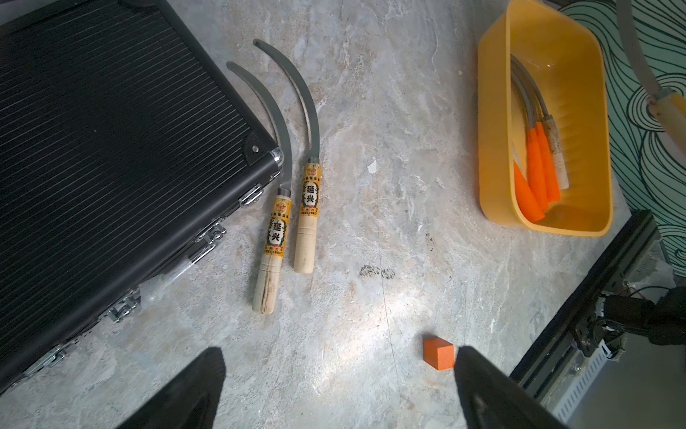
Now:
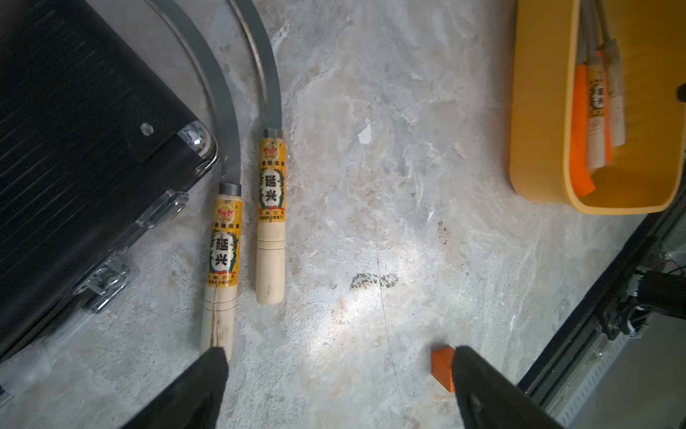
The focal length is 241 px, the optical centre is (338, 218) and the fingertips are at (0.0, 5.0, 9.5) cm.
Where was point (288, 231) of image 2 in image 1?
[318, 227]
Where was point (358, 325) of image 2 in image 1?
[364, 306]
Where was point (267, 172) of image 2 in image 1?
[308, 183]
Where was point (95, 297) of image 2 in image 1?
[196, 252]
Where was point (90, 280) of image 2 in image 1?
[206, 233]
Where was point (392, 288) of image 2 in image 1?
[390, 280]
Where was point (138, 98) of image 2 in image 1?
[253, 132]
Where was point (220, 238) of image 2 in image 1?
[276, 222]
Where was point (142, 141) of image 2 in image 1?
[253, 154]
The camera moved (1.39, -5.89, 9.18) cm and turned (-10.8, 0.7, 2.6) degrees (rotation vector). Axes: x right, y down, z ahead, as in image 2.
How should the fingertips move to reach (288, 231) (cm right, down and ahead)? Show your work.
Same point in image 1: (318, 227)
Lens distortion: small
With the camera's turn undone = (318, 227) rotated by (10.8, -0.7, -2.6) degrees = (314, 182)
Disparity in y = 182 - 231 = -49 px
Pixels from centre = 182 - 218 = -36 px
Depth = (focal length * move down - pixels from centre * move ahead) / disparity = (241 * (-5.89) - (-36) * 9.18) / (-49) = (-1419.49 - (-330.48)) / (-49) = -1089.01 / (-49) = 22.2 cm
Right of the camera = (x - centre x) * depth / focal length = (288 - 338) * 22.2 / 241 = -4.6 cm
Down from the camera = (y - centre y) * depth / focal length = (231 - 218) * 22.2 / 241 = 1.2 cm
Offset = (right, down, depth) - fingertips = (-4.6, 1.2, 22.2) - (0.0, 5.0, 9.5) = (-4.6, -3.8, 12.7) cm
Would closing now pinch that exact spot? no
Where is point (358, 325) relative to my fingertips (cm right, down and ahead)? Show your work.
Same point in image 1: (364, 306)
Lens distortion: small
With the camera's turn undone = (364, 306) rotated by (10.8, -0.7, -2.6) degrees = (363, 256)
Disparity in y = 256 - 325 = -69 px
Pixels from centre = 256 - 218 = 38 px
Depth = (focal length * move down - pixels from centre * move ahead) / disparity = (241 * (-5.89) - 38 * 9.18) / (-69) = (-1419.49 - 348.84) / (-69) = -1768.33 / (-69) = 25.6 cm
Right of the camera ~ 2.1 cm
Down from the camera ~ 10.7 cm
Offset = (right, down, depth) - fingertips = (2.1, 10.7, 25.6) - (0.0, 5.0, 9.5) = (2.1, 5.7, 16.1) cm
Would closing now pinch that exact spot? no
